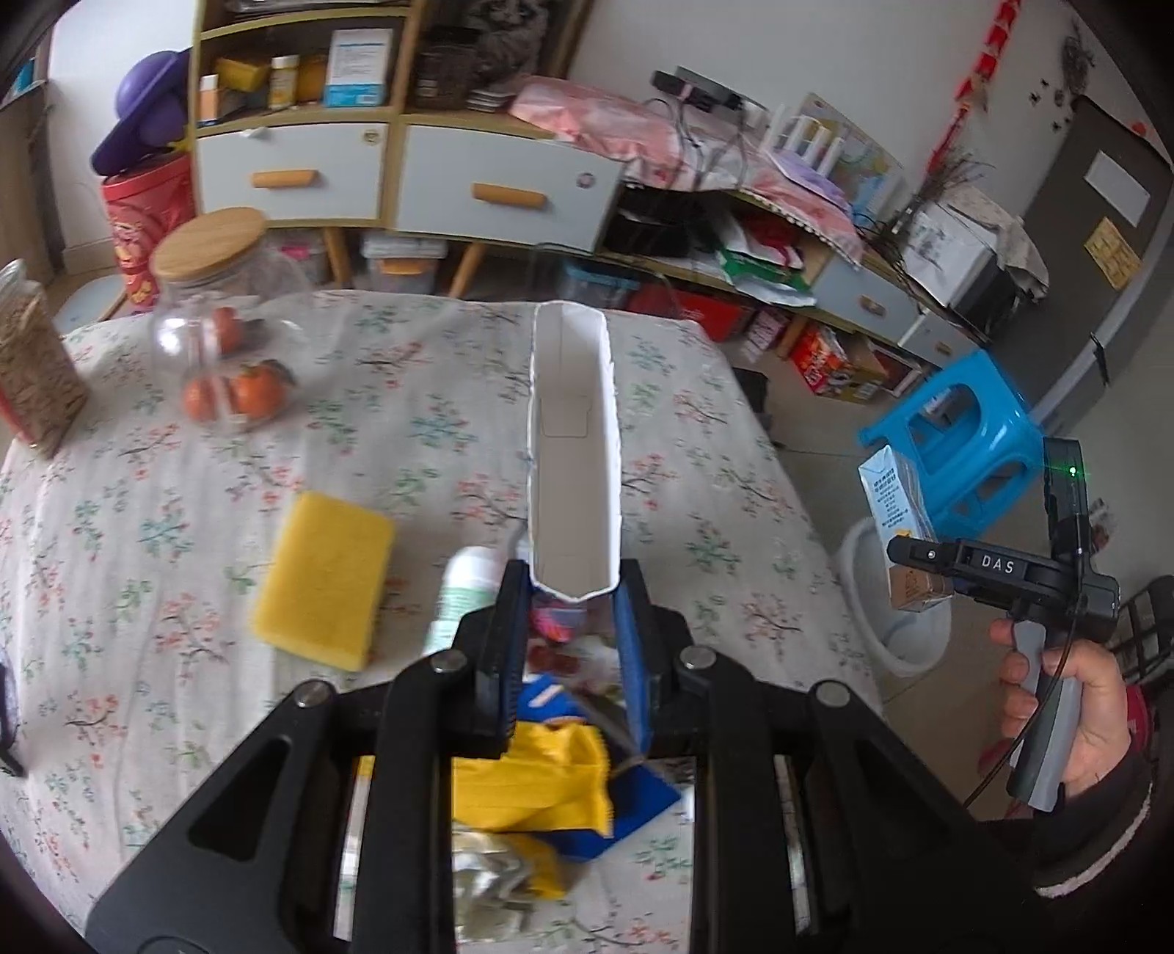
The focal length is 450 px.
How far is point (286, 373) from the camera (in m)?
0.27
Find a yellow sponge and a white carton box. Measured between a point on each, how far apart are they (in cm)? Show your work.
Yellow sponge: pixel (323, 588), depth ≈ 19.3 cm
White carton box: pixel (572, 372), depth ≈ 14.1 cm
Gap in the image plane ≈ 15.2 cm
Depth gap = 19.3 - 14.1 = 5.2 cm
Total distance = sqrt(gap in the image plane^2 + depth gap^2) = sqrt(15.2^2 + 5.2^2) = 16.1 cm
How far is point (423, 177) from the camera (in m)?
0.60
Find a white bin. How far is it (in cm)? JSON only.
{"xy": [907, 643], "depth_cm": 39.9}
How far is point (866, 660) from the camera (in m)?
0.29
